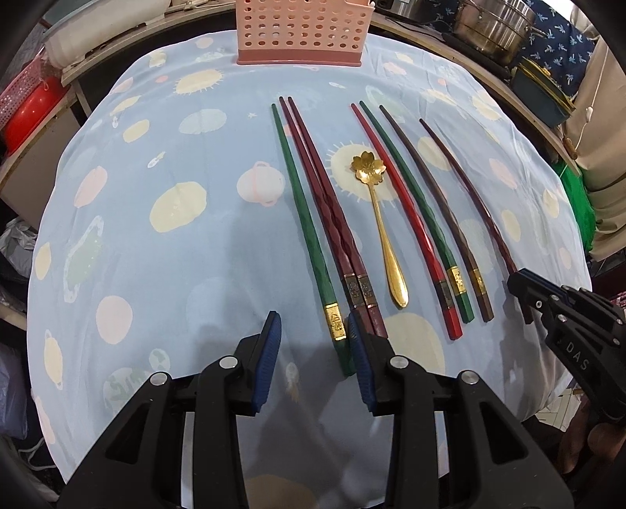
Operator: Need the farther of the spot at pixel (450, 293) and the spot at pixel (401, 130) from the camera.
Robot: spot at pixel (401, 130)
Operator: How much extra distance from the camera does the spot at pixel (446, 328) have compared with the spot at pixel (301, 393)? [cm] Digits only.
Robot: 2.3
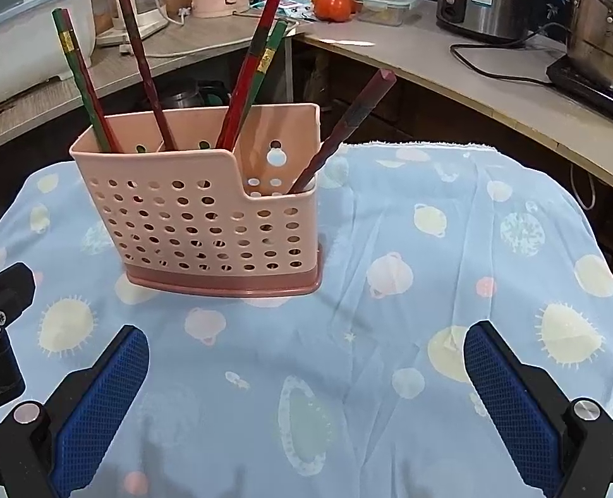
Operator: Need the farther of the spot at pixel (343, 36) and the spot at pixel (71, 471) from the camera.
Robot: spot at pixel (343, 36)
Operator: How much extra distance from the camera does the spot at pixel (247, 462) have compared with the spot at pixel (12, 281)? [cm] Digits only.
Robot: 11.6
